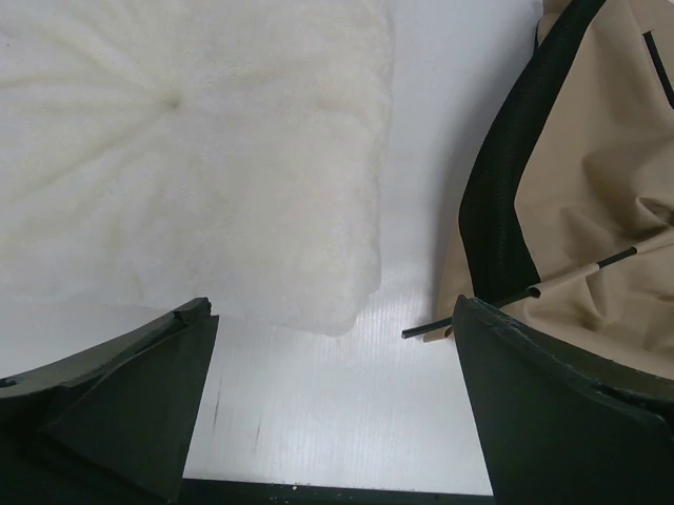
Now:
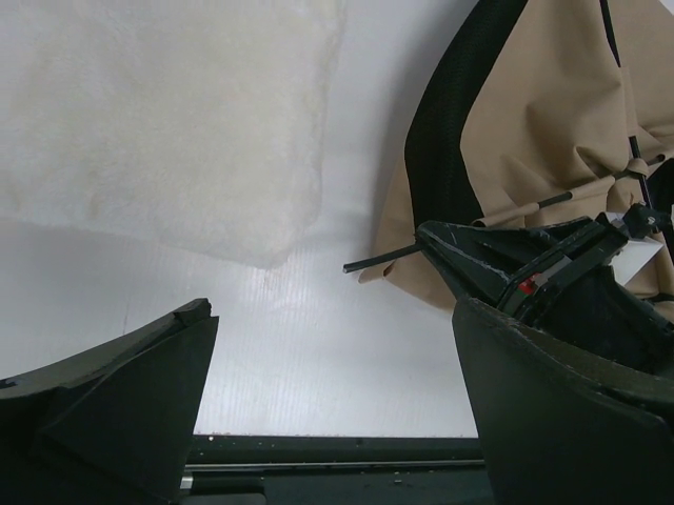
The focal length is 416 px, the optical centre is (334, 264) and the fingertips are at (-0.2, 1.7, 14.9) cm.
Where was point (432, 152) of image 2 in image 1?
[484, 219]
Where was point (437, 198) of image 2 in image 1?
[491, 264]
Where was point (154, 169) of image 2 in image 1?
[238, 265]
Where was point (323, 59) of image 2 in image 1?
[372, 156]
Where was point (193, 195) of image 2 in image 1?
[269, 280]
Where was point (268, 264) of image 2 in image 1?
[335, 332]
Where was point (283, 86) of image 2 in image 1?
[339, 185]
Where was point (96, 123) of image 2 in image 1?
[195, 233]
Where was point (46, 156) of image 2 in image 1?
[161, 259]
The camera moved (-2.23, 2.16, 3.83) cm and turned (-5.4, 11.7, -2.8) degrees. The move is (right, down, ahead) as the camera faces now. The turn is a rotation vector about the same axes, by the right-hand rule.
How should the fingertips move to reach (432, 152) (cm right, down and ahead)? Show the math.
Same point in image 1: (484, 219)
Lens distortion: small
Without the rotation = (484, 219) rotated by (5.4, -11.7, 2.8) degrees = (398, 187)
Disparity in y = 187 − 152 = 35 px
Pixels from centre = 187 − 264 = -77 px
Depth = (focal length × move down − pixels from centre × move ahead) / disparity = (416 × 2.16 − (-77) × 3.83) / 35 = (898.56 − (-294.91)) / 35 = 1193.47 / 35 = 34.1 cm
Right of the camera ≈ 8.1 cm
Down from the camera ≈ -9.3 cm
From the fingertips = (right, down, depth) − fingertips = (8.1, -9.3, 34.1) − (-0.2, 1.7, 14.9) = (8.3, -11.0, 19.2) cm
Between the fingers? no
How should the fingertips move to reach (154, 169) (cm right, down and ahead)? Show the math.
Same point in image 1: (238, 265)
Lens distortion: small
Without the rotation = (238, 265) rotated by (5.4, -11.7, 2.8) degrees = (143, 217)
Disparity in y = 217 − 169 = 48 px
Pixels from centre = 217 − 264 = -47 px
Depth = (focal length × move down − pixels from centre × move ahead) / disparity = (416 × 2.16 − (-47) × 3.83) / 48 = (898.56 − (-180.01)) / 48 = 1078.57 / 48 = 22.5 cm
Right of the camera = (x − centre x) × depth / focal length = (154 − 334) × 22.5 / 416 = -9.7 cm
Down from the camera = (y − centre y) × depth / focal length = (169 − 264) × 22.5 / 416 = -5.1 cm
From the fingertips = (right, down, depth) − fingertips = (-9.7, -5.1, 22.5) − (-0.2, 1.7, 14.9) = (-9.5, -6.8, 7.6) cm
Between the fingers? no
